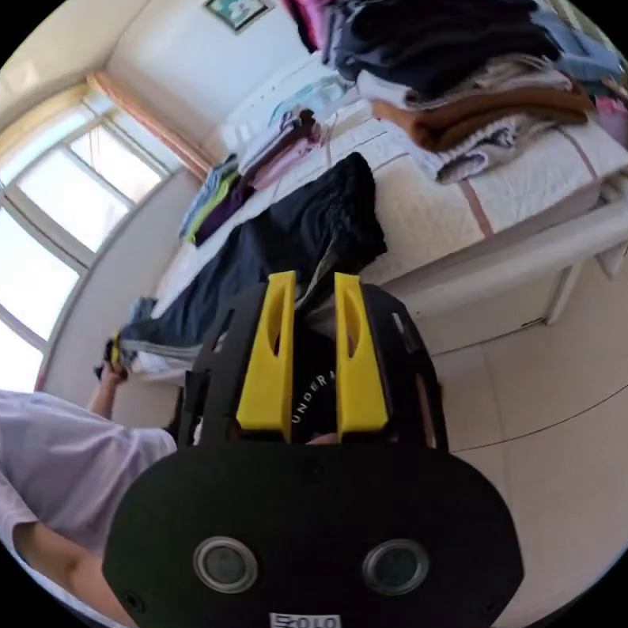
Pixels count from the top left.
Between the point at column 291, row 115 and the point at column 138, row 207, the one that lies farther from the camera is the point at column 138, row 207.
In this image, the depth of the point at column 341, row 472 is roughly 4.6 cm.
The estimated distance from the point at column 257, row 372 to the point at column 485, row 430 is 81.8 cm.
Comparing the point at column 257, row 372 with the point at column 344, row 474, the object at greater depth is the point at column 257, row 372.
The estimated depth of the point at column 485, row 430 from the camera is 53.3 cm.
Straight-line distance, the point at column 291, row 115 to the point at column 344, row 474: 84.9 cm.
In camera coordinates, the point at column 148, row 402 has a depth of 139.1 cm.
